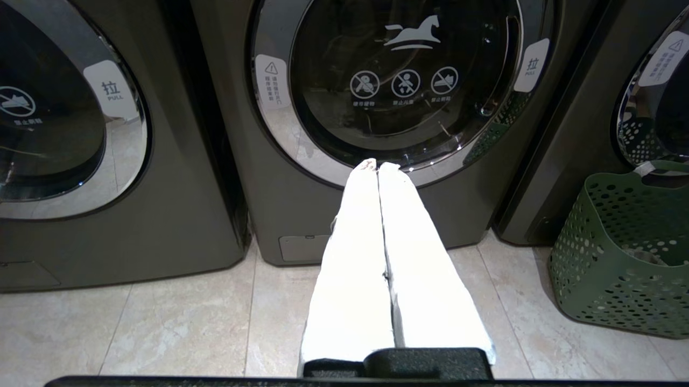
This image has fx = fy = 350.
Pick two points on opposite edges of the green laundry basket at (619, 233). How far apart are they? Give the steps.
True size ≈ 38.1 cm
Endpoints: (619, 174), (619, 328)
Size in pixels = 328 - 174 = 154 px
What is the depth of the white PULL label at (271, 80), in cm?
60.1
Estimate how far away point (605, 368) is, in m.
0.825
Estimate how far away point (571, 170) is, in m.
0.840
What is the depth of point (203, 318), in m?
0.907
